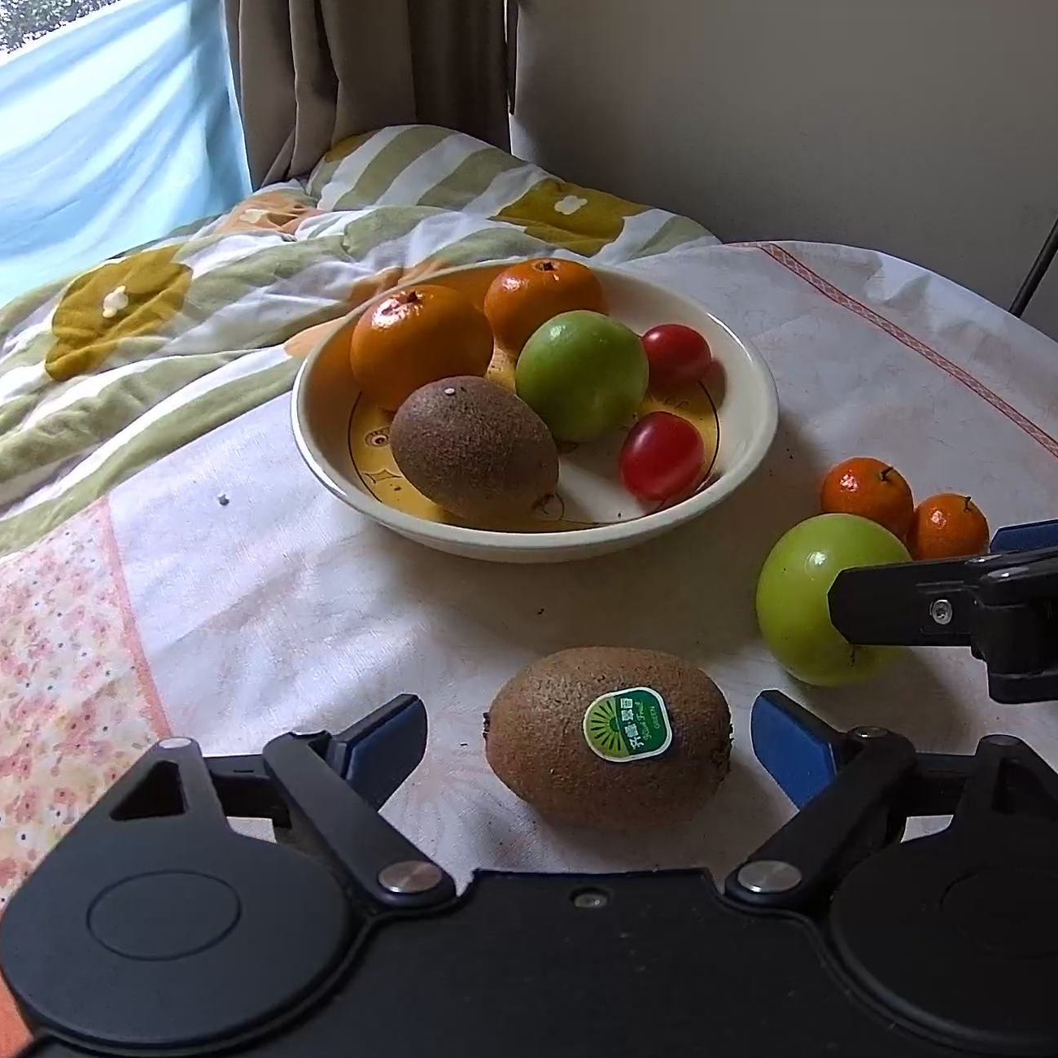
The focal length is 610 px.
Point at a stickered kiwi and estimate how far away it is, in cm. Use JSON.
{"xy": [609, 737], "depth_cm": 14.2}
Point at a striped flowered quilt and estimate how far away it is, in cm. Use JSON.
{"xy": [153, 326], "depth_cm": 58.0}
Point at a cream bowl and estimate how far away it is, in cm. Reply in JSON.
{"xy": [751, 456], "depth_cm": 20.8}
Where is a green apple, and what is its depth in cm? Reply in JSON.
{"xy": [804, 587], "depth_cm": 16.9}
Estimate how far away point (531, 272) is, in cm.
25.5
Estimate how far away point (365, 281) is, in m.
0.663
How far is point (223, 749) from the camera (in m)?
0.163
